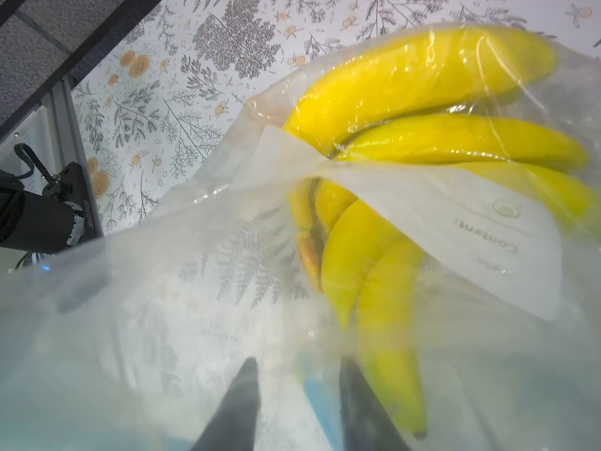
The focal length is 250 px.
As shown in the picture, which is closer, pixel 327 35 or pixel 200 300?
pixel 200 300

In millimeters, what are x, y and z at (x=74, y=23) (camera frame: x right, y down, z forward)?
(-372, -310, 408)

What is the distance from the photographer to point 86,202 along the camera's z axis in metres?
0.329

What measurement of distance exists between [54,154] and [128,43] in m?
0.205

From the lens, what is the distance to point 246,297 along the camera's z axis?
0.740ft

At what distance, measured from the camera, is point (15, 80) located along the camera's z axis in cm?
41.7

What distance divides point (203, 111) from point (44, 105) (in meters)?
0.368

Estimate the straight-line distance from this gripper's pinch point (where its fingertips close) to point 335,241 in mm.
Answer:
84

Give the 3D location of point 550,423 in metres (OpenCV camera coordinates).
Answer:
(0.143, 0.106, 0.147)

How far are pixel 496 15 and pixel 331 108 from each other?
0.187 metres

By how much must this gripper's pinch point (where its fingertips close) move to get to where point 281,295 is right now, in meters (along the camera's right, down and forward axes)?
(-0.014, 0.004, 0.120)

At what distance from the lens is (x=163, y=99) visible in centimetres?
34.1

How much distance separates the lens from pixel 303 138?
17.8 centimetres

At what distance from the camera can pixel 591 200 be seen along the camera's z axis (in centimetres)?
14.3

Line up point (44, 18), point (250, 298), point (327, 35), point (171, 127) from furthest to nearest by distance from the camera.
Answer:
point (44, 18), point (171, 127), point (327, 35), point (250, 298)

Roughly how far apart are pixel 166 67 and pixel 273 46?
170mm

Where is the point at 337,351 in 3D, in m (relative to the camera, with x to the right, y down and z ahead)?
(0.027, 0.087, 0.187)

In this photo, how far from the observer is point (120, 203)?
31.5cm

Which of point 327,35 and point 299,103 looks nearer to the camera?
point 299,103

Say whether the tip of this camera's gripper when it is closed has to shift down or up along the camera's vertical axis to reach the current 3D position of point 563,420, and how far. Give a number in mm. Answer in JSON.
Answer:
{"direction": "down", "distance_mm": 52}

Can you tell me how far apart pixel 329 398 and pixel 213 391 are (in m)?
0.102

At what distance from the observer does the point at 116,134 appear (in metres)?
0.354

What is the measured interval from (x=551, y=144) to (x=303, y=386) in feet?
0.719

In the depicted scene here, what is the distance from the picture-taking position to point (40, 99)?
1.479ft

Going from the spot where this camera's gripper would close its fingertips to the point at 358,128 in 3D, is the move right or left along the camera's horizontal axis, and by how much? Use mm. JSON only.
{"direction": "right", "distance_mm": 41}

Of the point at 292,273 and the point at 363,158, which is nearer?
the point at 363,158

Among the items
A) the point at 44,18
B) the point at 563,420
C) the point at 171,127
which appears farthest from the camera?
the point at 44,18
